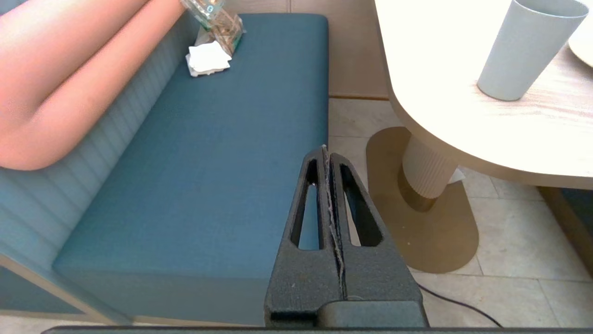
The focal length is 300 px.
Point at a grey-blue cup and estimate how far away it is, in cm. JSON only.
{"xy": [542, 21], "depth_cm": 33.0}
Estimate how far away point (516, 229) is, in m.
1.101
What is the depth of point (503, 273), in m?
0.996
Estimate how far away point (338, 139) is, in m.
1.469
